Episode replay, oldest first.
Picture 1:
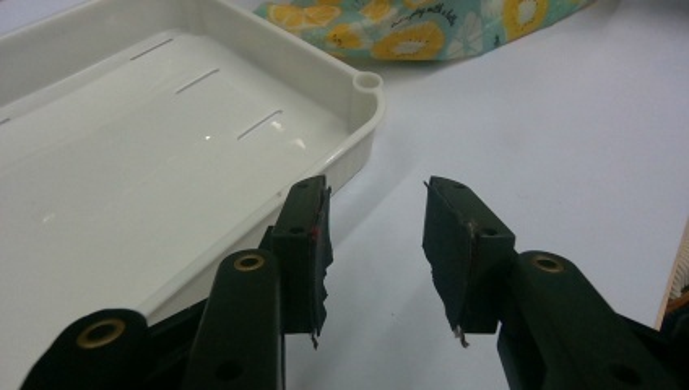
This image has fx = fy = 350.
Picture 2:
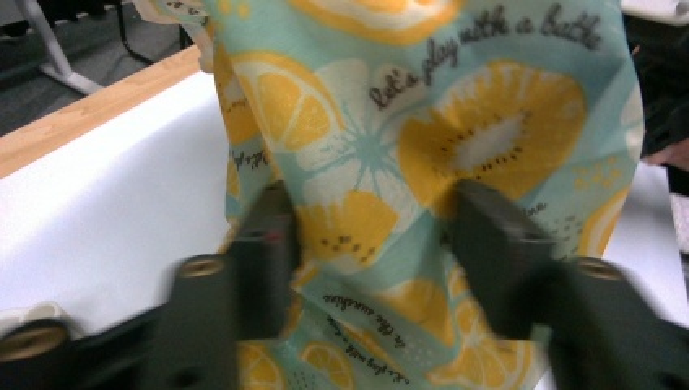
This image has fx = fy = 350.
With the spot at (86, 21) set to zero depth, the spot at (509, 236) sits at -176 cm.
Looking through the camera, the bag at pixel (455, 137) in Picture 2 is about 9 cm away.
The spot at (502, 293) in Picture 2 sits 8 cm from the camera.
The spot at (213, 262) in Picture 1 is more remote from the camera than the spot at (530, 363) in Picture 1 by 7 cm.
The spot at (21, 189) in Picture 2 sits 27 cm from the camera.
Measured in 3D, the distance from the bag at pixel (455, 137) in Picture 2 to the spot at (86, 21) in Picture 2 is 239 cm.
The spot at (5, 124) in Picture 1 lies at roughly 22 cm from the camera.
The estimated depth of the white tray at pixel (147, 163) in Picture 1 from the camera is 20 cm.
